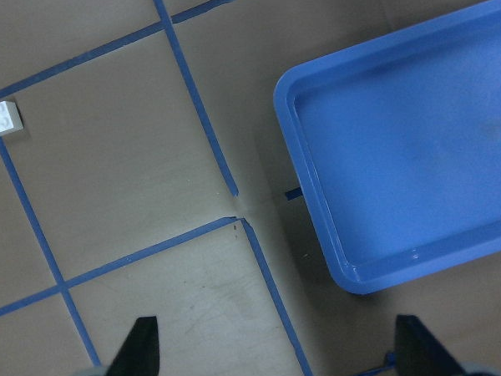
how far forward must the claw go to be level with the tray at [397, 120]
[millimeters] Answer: 293
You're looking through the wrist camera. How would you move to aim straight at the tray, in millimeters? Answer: right 158, up 96
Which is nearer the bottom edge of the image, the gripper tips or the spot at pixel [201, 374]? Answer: the spot at pixel [201, 374]
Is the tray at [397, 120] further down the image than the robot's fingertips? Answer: no
